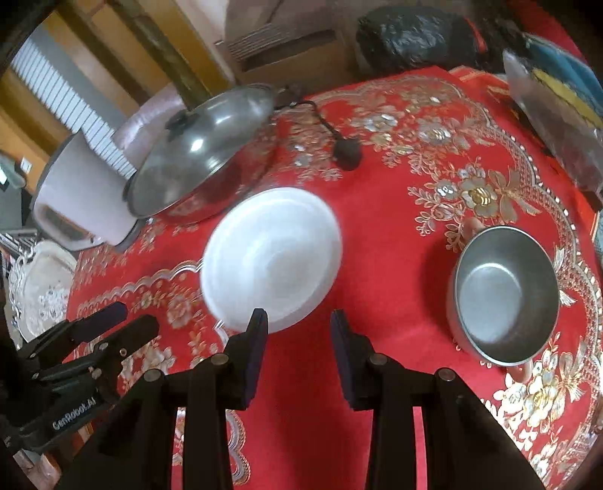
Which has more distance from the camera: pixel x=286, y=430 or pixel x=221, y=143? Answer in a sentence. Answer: Between pixel x=221, y=143 and pixel x=286, y=430, the one lying at greater depth is pixel x=221, y=143.
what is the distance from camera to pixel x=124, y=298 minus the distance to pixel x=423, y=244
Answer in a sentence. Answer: Along the depth axis, pixel x=124, y=298 lies beyond pixel x=423, y=244 by 12.7 cm.
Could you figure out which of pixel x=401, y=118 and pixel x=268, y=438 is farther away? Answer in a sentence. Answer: As for pixel x=401, y=118 and pixel x=268, y=438, the farther away is pixel x=401, y=118.
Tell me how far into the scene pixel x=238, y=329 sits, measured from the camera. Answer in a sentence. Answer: Relative to the camera, pixel x=238, y=329 sits at a depth of 16.9 cm.
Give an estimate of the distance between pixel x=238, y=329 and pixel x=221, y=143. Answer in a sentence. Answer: The actual distance between pixel x=238, y=329 and pixel x=221, y=143 is close to 30.7 cm.
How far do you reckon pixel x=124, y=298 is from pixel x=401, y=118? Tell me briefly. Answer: Straight-line distance, pixel x=124, y=298 to pixel x=401, y=118: 52.4 cm.
